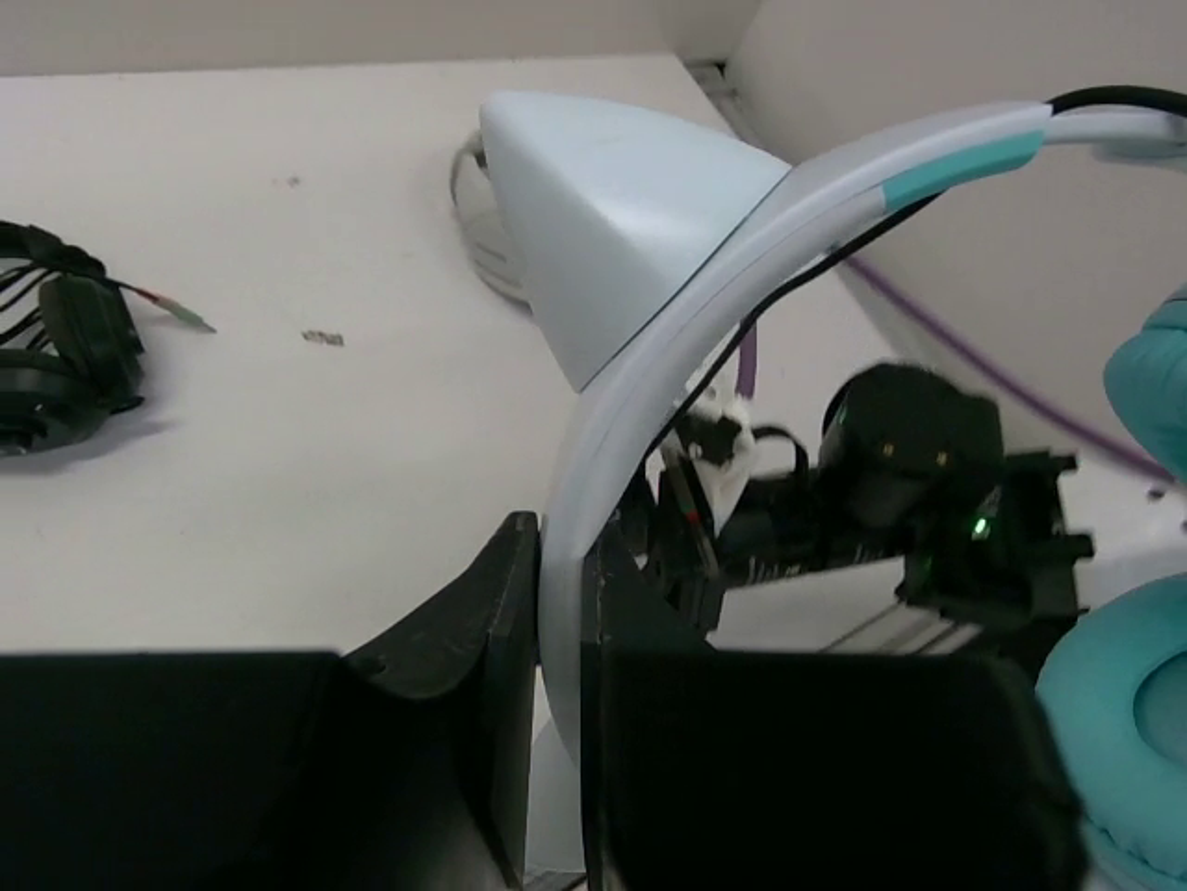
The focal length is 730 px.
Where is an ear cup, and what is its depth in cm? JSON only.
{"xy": [88, 323], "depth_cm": 43.9}
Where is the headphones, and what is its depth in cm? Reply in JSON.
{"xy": [71, 375], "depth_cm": 42.9}
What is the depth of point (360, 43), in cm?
70.6
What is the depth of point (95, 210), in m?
0.554
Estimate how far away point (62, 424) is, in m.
0.432
